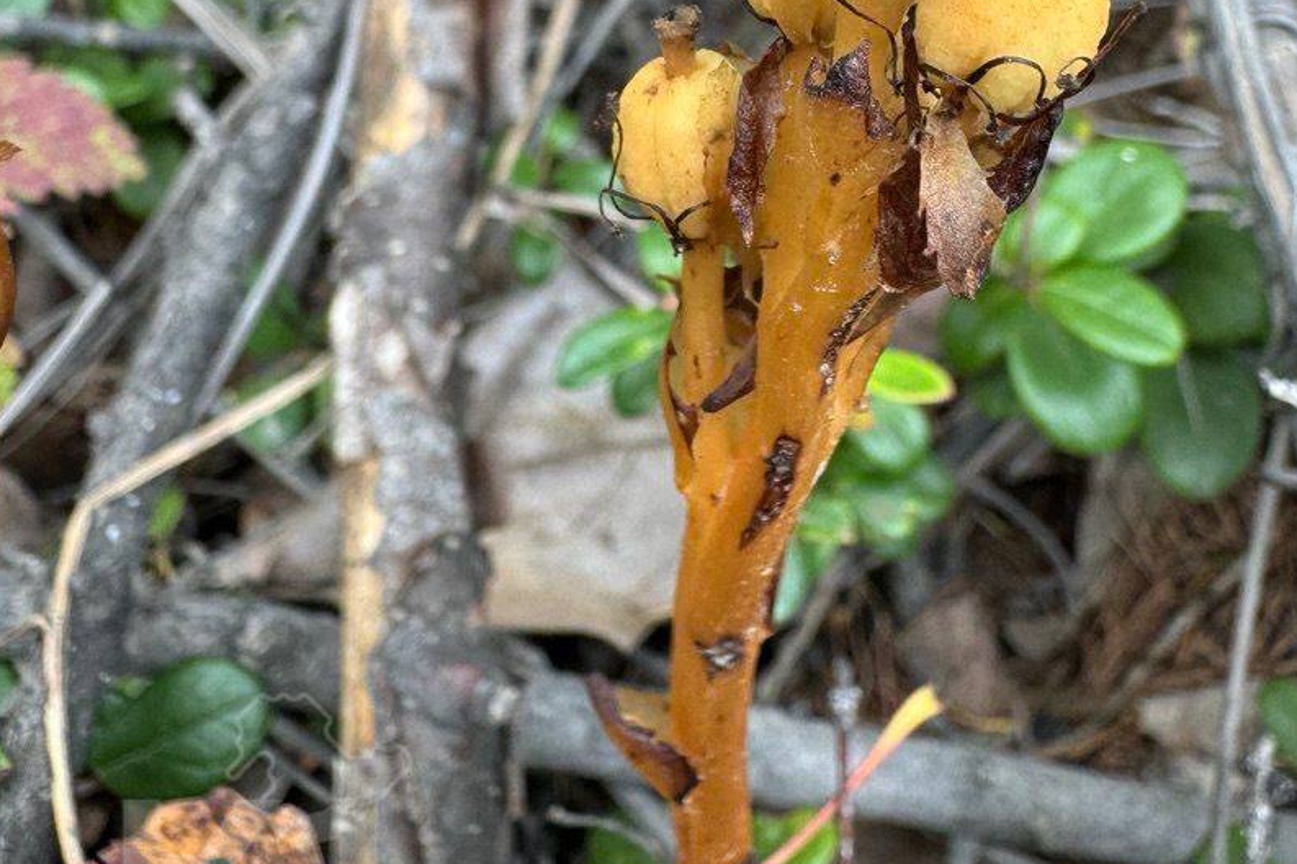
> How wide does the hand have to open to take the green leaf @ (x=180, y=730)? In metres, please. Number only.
0.008
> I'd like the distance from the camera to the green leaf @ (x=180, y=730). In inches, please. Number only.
5.5
